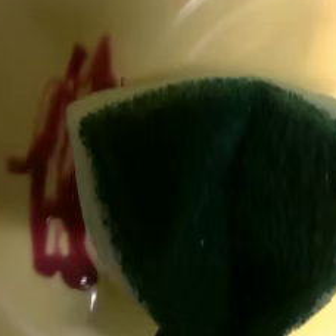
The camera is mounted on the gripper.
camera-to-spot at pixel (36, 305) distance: 0.108 m
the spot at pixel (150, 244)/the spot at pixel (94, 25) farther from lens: the spot at pixel (94, 25)
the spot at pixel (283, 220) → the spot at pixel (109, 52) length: 0.048 m
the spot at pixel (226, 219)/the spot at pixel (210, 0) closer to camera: the spot at pixel (226, 219)
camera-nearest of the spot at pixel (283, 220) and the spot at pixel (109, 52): the spot at pixel (283, 220)
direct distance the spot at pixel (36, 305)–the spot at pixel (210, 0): 0.074 m
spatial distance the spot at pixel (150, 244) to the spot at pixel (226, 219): 0.012 m
